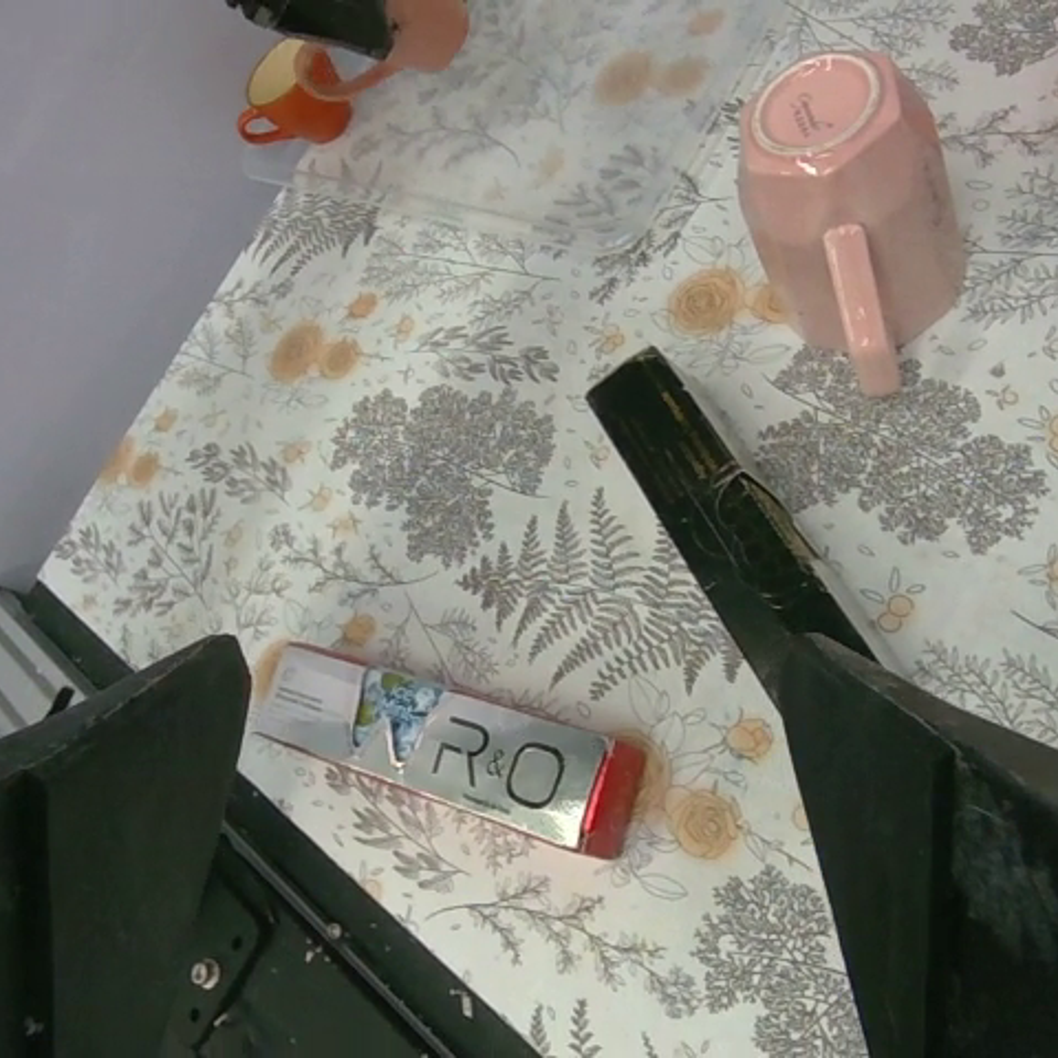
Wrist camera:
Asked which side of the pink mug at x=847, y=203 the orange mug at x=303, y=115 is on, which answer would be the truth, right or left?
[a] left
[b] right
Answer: [a]
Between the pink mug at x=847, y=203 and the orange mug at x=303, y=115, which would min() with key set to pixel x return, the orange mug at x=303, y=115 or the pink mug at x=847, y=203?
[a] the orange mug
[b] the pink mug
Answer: [a]
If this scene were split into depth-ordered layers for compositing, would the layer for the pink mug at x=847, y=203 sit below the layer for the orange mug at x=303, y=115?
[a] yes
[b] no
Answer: [b]
